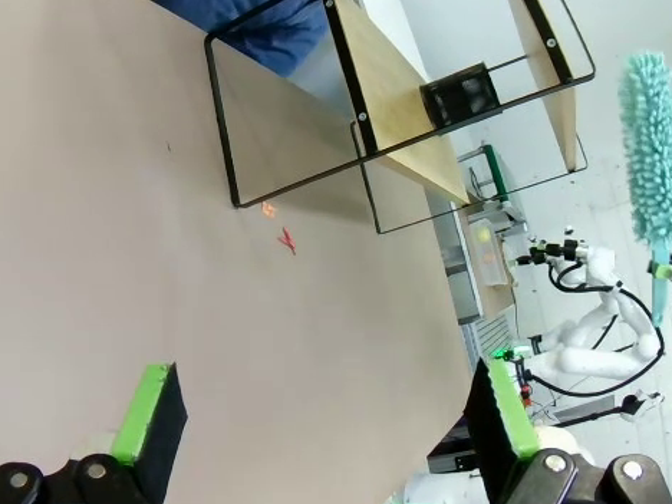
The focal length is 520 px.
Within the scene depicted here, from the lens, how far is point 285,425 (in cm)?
49.1

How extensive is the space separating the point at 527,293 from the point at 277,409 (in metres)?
3.242

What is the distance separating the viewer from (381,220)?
894 millimetres

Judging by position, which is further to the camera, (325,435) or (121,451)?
(325,435)

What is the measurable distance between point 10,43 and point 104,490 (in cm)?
35.0

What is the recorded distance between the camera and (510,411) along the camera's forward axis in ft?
0.382

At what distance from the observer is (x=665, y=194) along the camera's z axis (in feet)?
1.993

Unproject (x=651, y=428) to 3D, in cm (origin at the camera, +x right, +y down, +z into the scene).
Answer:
(222.1, 125.3, 304.2)

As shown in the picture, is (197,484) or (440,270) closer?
(197,484)

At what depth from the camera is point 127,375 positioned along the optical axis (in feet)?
1.114

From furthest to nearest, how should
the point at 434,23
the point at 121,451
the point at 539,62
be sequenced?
1. the point at 434,23
2. the point at 539,62
3. the point at 121,451

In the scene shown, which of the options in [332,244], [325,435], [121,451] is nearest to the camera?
[121,451]

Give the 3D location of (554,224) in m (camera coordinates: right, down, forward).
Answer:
(1.546, -0.176, 3.447)

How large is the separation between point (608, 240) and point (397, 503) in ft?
9.721

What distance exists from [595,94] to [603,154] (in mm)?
436

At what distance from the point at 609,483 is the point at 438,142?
0.661 metres

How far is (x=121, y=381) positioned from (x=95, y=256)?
9.0cm

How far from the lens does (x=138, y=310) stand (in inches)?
14.45

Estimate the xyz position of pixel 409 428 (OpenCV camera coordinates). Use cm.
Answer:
(11.7, 27.5, 77.5)

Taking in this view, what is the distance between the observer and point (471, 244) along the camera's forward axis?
6.882 ft

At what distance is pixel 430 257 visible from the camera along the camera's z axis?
3.686ft

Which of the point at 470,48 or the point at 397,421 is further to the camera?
the point at 470,48

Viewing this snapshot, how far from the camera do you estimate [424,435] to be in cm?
81.6
